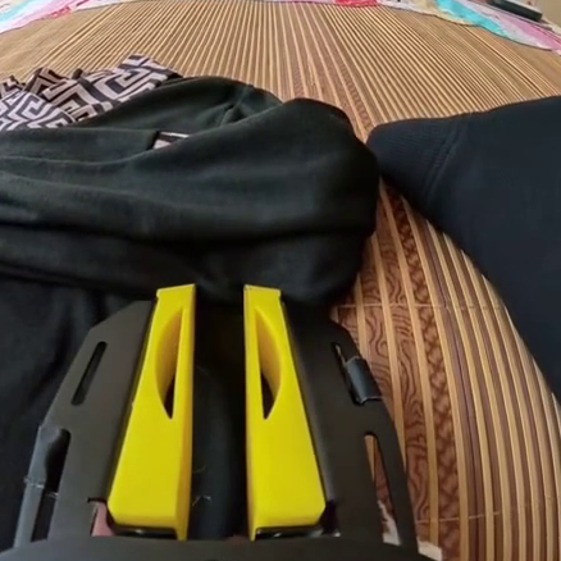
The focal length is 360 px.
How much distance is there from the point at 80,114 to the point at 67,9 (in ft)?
2.437

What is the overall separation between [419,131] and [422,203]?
0.153ft

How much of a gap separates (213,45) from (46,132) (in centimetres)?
30.1

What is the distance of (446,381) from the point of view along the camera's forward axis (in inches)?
6.70

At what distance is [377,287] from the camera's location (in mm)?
203

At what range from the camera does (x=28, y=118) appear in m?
0.273

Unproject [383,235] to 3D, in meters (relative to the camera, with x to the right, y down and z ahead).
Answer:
(0.066, -0.029, 0.227)

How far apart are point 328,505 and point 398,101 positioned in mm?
395

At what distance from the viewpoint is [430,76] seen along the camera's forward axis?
16.66 inches

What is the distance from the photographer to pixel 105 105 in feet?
0.952

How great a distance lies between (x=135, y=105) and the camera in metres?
0.280

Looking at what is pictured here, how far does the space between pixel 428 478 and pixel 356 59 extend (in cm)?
47.3

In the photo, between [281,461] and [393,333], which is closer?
[281,461]

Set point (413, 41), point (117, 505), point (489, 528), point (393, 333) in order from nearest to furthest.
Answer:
point (117, 505) < point (489, 528) < point (393, 333) < point (413, 41)

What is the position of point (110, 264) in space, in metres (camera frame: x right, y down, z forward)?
(-0.088, -0.009, 0.174)

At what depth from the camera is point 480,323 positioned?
7.56 inches

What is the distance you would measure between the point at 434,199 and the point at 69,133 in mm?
265

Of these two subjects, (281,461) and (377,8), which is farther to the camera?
(377,8)

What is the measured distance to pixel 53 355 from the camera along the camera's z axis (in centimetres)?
14.8

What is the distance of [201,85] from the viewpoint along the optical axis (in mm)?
299

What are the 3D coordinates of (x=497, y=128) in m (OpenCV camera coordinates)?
(0.127, -0.086, 0.181)

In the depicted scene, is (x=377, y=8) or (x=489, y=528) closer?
(x=489, y=528)

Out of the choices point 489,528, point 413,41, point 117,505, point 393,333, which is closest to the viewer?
point 117,505
